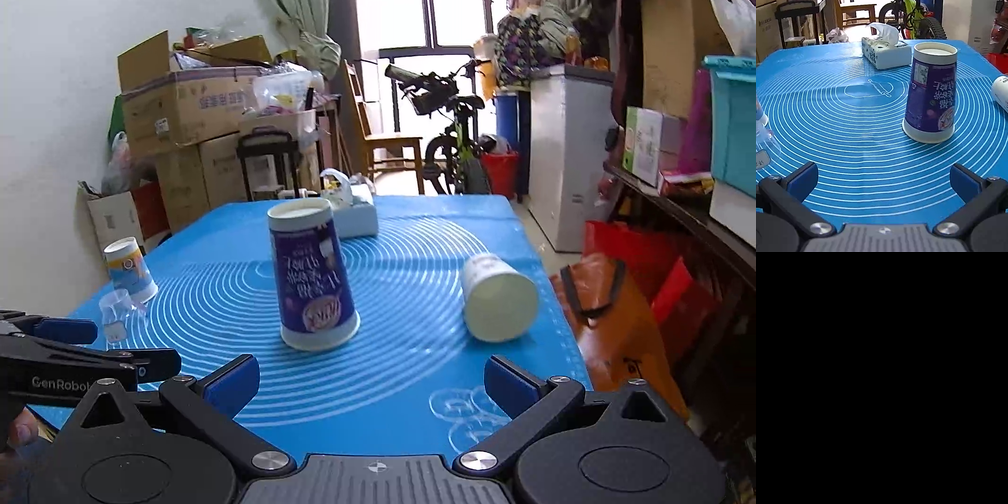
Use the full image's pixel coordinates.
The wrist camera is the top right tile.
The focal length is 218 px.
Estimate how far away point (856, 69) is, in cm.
50.5
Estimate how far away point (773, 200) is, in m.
0.071
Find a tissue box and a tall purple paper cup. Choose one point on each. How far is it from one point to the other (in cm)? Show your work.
Tissue box: at (885, 51), depth ≈ 47.6 cm
Tall purple paper cup: at (930, 92), depth ≈ 25.9 cm
Gap across the image ≈ 12.5 cm
Depth gap = 47.6 - 25.9 = 21.7 cm
Straight-line distance = sqrt(gap across the image^2 + depth gap^2) = sqrt(12.5^2 + 21.7^2) = 25.0 cm
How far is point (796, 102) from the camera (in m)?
0.390
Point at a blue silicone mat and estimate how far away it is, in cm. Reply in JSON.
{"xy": [856, 127], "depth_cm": 32.6}
